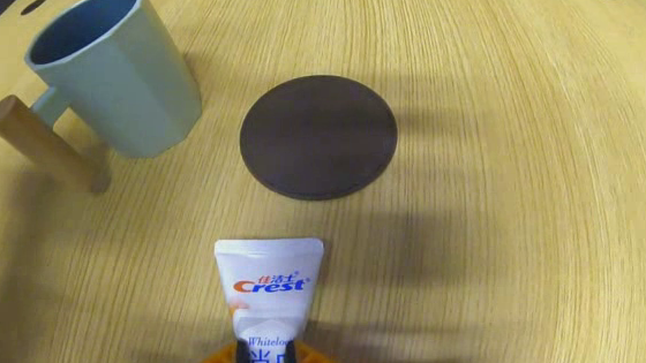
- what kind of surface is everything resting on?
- a light wood-grain tabletop
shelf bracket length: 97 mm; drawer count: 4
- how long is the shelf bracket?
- 97 mm
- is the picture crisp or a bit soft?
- it's a bit soft and grainy, though the larger lettering is still readable.
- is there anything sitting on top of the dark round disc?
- no, the dark disc is empty.
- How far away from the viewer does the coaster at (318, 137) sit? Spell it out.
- twenty-one centimetres
